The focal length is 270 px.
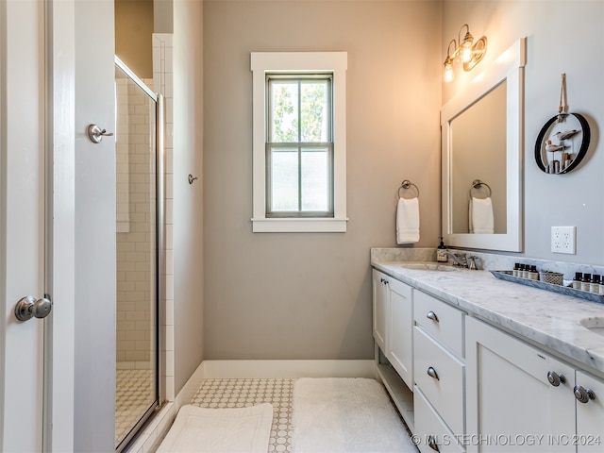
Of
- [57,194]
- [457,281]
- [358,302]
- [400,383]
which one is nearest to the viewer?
[57,194]

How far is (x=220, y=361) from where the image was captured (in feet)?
6.85

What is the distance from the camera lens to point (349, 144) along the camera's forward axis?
212 centimetres

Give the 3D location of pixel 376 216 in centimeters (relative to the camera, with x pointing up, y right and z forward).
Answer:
(8, 58, 212)

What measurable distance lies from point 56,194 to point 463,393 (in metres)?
1.38

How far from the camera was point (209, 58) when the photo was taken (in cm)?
211

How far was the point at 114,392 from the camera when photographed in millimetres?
1043

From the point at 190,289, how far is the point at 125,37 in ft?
6.41

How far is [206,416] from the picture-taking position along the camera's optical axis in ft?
5.23

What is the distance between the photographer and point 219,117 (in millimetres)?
2111

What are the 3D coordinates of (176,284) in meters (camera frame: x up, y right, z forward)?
(-0.35, -0.76, 1.63)

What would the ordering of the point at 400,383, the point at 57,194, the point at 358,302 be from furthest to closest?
the point at 358,302
the point at 400,383
the point at 57,194

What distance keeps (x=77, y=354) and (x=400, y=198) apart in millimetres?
2029

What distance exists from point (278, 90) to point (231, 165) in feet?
2.41

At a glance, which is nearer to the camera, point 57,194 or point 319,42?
point 57,194

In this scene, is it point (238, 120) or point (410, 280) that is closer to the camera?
point (410, 280)

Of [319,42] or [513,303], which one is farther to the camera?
[319,42]

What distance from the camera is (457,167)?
6.32ft

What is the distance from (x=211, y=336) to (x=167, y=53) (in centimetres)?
195

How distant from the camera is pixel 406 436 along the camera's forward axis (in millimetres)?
1446

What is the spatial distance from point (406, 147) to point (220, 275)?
5.80 ft

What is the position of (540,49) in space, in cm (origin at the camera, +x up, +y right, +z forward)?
(82, 110, 125)

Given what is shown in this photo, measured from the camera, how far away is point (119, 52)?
204 centimetres
